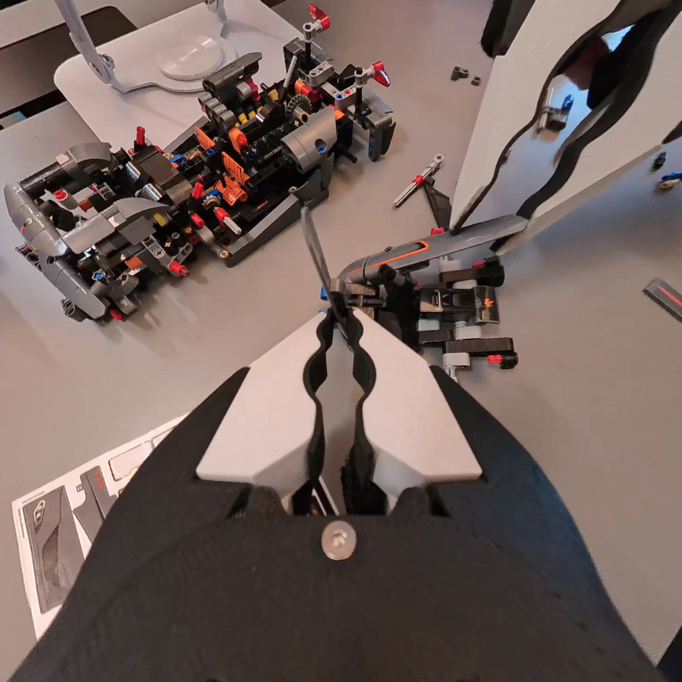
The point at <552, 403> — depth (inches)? Roughly 7.3 inches from the viewpoint.
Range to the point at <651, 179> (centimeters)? 24.4 centimeters or so.
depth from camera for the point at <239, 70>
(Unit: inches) It's 8.4 inches away.
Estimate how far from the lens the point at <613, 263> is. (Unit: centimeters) Looks like 21.8 centimeters.
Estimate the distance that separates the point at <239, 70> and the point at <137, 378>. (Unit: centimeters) Roughly 23.5 centimeters.
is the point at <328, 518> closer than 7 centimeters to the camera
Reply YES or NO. YES
